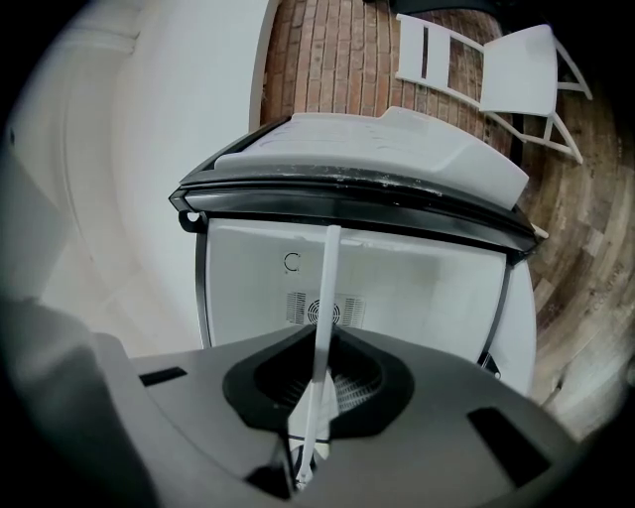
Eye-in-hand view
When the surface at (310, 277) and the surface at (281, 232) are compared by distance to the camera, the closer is the surface at (281, 232).
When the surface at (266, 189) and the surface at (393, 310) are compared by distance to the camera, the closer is the surface at (266, 189).
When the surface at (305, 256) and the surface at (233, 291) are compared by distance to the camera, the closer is the surface at (233, 291).
